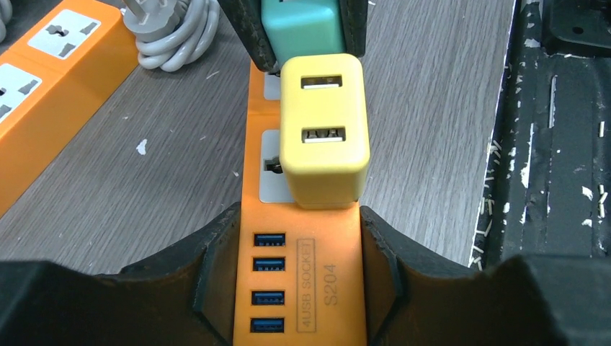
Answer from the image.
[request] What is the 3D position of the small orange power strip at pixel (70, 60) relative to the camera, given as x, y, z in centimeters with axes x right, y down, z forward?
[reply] (-13.6, -6.7, 17.9)
